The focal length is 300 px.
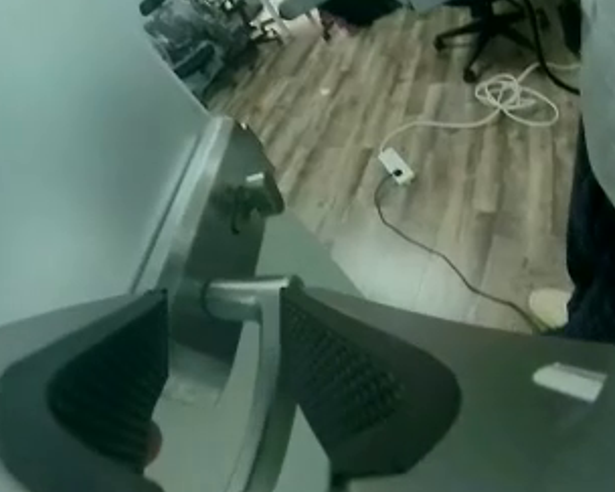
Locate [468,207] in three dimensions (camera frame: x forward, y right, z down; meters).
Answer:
(1.115, 0.591, -0.112)

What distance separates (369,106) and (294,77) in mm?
799

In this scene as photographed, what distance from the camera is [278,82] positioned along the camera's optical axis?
208.5 cm

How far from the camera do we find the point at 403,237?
3.878 ft

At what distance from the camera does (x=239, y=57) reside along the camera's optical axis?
100.53 inches

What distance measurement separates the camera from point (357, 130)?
1.512 m

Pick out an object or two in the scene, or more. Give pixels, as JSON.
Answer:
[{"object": "silver metal lever handle", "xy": [268, 418]}]

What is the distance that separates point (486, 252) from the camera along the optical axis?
103.2 cm

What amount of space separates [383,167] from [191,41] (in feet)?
7.365

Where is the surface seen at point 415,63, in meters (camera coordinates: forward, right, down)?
(1.515, 0.664, -0.963)

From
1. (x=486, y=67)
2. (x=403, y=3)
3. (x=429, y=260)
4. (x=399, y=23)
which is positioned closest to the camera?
(x=403, y=3)

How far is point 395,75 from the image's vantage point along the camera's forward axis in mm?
1546

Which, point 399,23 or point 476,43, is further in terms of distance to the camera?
point 399,23

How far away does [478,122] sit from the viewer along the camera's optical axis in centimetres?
121.8

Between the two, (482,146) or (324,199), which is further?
(324,199)

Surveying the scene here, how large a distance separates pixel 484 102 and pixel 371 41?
39.20 inches

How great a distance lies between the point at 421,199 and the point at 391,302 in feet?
1.344

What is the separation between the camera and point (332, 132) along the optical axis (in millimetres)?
1582
